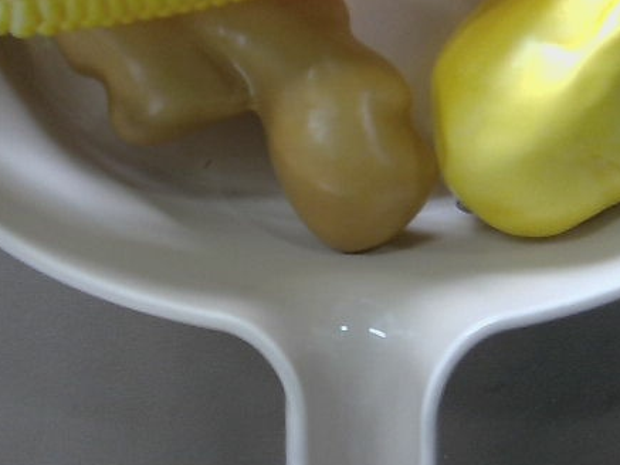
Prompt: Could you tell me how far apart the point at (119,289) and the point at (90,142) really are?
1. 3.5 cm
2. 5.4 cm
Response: 2

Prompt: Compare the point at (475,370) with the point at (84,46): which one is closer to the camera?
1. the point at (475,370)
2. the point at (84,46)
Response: 2

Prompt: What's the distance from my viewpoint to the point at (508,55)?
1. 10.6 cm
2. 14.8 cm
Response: 2

